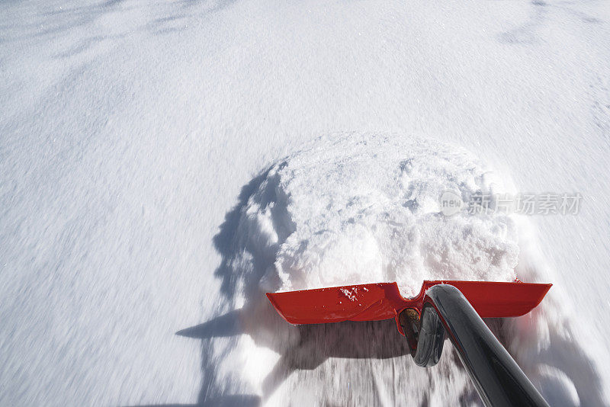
- Of the snow mound at (379, 216) and the red snow shovel at (395, 303), which has the smaller depth?
- the red snow shovel
- Estimate the real-world distance between the red snow shovel at (395, 303) and point (403, 273). [inches] No need to be exact.
- 3 inches
- dist the snow mound at (379, 216) to point (227, 307)? [inches] No need to be exact.
- 13 inches
- How far away from the viewer does point (403, 273) sit? [inches] No need to be exact.
- 26 inches
- What's the z-distance of point (43, 341) from the camera? [inches] No need to be exact.
- 27 inches
- Tell me the distance from the viewpoint to point (227, 307). [inches] No need to be exact.
- 27 inches
- how far away is point (62, 276) from the camera in this shot
[inches] No need to be exact.
- 31 inches
